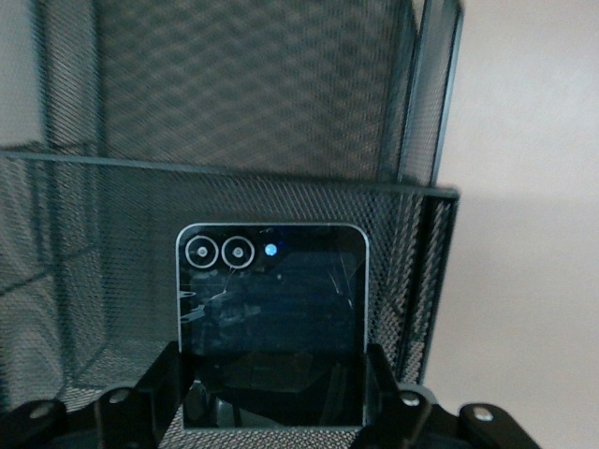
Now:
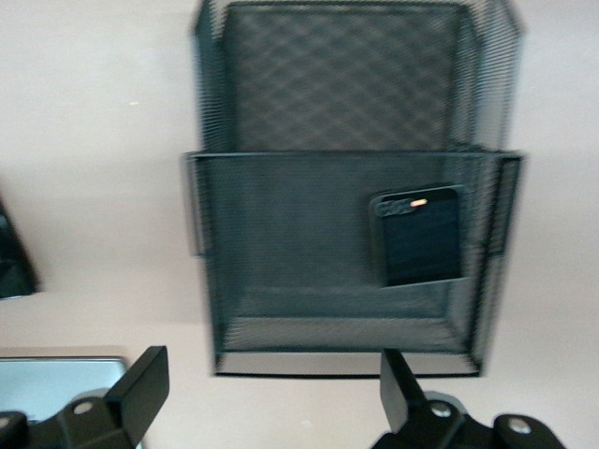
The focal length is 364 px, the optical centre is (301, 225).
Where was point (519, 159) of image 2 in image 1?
[456, 200]
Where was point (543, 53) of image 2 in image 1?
[501, 70]
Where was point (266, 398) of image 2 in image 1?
out of view
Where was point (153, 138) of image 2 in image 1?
out of view
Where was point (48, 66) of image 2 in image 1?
out of view
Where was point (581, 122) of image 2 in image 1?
[545, 160]
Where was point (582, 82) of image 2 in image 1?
[547, 112]
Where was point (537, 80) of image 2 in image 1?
[493, 103]
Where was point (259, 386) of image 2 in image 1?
out of view
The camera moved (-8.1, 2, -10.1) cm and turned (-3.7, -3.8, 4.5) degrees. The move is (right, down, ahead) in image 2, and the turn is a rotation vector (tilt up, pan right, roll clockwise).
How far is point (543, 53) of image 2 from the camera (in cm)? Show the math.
Same point in image 1: (501, 70)
Lens distortion: small
With the camera's turn undone = (501, 70) rotated by (3.7, 3.8, -4.5) degrees = (526, 17)
Parallax in y = 17 - 53 = -36 px
Pixels from centre = 17 - 225 = -208 px
Depth = (focal length * move down - pixels from centre * move ahead) / parallax = (364 * 2 - (-208) * (-10.1)) / (-36) = (728 - 2100.8) / (-36) = -1372.8 / (-36) = 38.1 cm
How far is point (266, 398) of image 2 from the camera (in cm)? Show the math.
Same point in image 1: out of view, so can't triangulate
Estimated depth ≈ 52.5 cm
